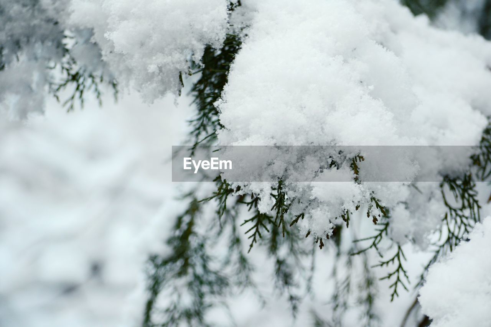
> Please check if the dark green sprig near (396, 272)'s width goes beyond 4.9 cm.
No
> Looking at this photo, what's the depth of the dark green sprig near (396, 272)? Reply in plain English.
24.3 cm.
